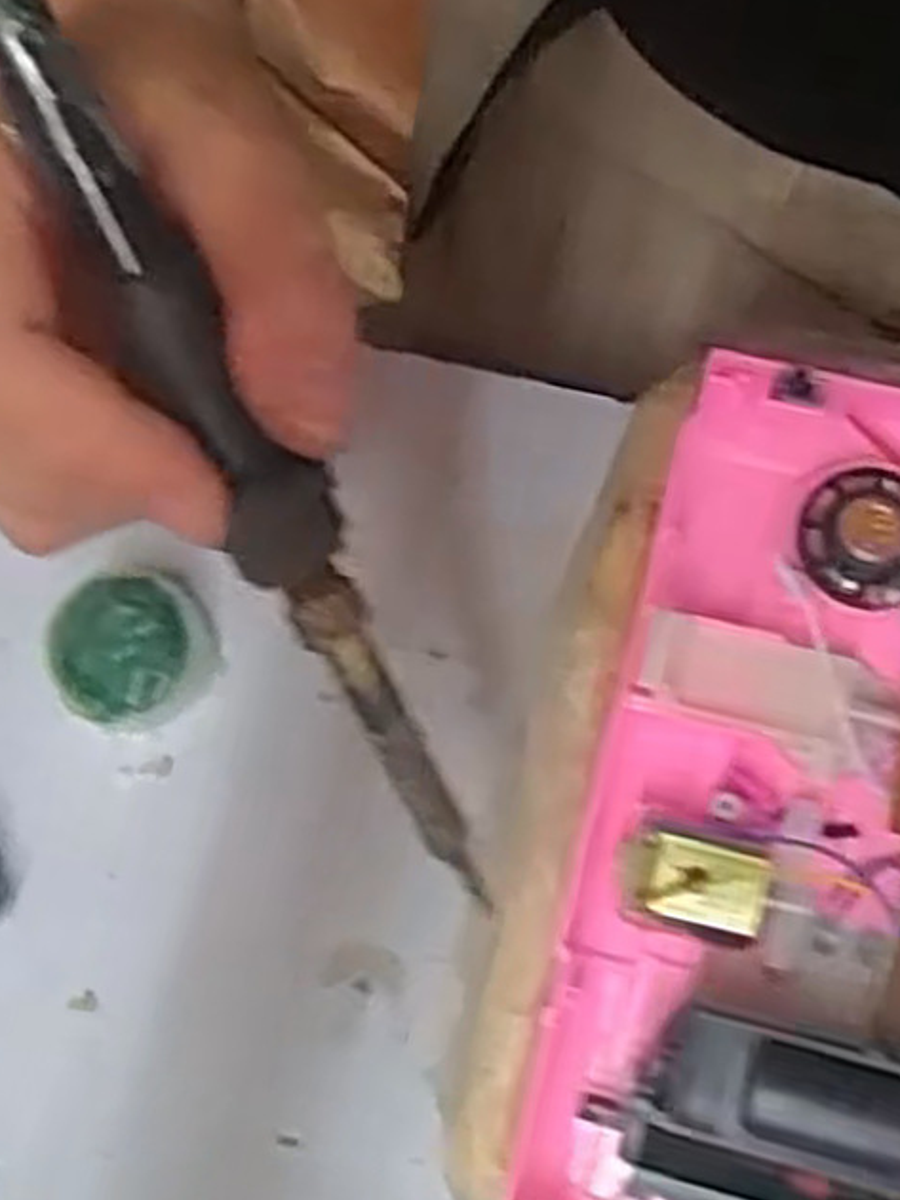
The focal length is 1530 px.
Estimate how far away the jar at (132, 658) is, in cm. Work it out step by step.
Opposite edges: (45, 650), (220, 650)
Physical span ≈ 3.8 cm
Span in pixels = 220 - 45 = 175 px
Distance = focal length * physical span / span in pixels = 1530 * 3.8 / 175 = 33.2 cm
